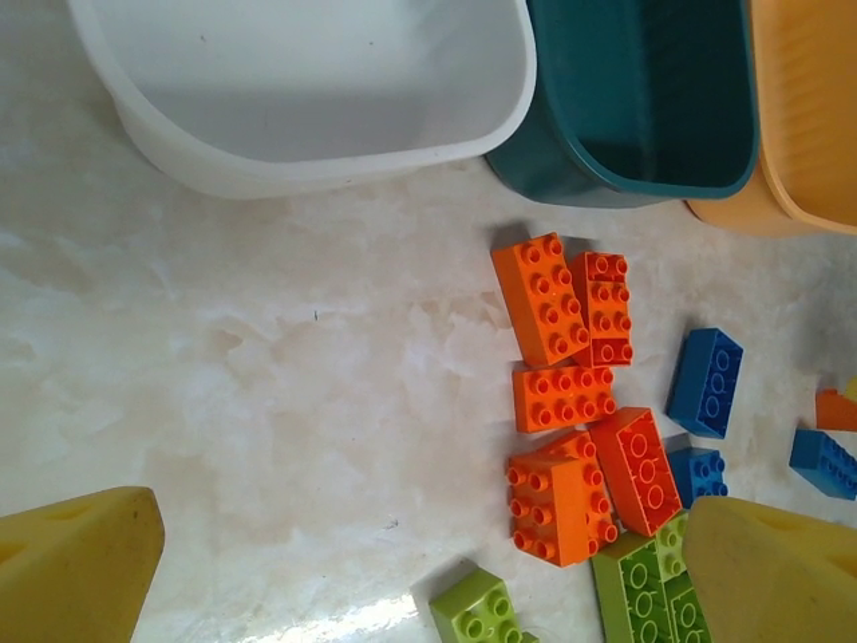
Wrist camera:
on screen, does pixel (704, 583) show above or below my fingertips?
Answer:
below
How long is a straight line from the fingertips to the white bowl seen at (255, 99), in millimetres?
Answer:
around 194 millimetres
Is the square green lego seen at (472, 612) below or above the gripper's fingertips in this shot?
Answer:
below
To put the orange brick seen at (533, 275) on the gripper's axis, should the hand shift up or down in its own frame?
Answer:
down
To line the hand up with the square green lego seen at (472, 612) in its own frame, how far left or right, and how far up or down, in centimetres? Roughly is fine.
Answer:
right: 2 centimetres / down: 14 centimetres
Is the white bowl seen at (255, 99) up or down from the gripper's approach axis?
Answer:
up
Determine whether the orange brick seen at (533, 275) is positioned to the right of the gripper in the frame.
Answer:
yes
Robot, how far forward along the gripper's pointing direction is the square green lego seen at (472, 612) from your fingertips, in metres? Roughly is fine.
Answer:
around 0.08 metres
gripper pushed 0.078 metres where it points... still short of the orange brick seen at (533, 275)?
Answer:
yes
